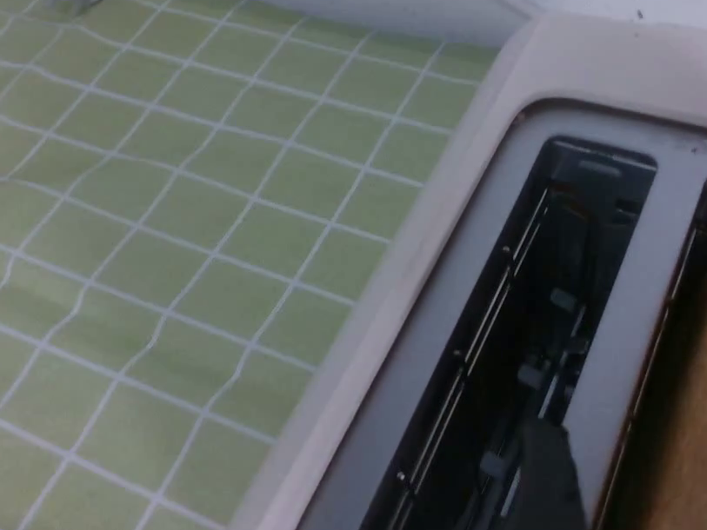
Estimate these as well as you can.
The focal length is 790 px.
### What is the direct line distance between the surface at [350, 427] and the surface at [622, 287] (cm)?
8

### Kindly provide the distance between the surface at [604, 353] and the surface at [140, 37]. [cm]
46

### Tell me the distance from the viewpoint to the surface at [604, 353]. [cm]
19

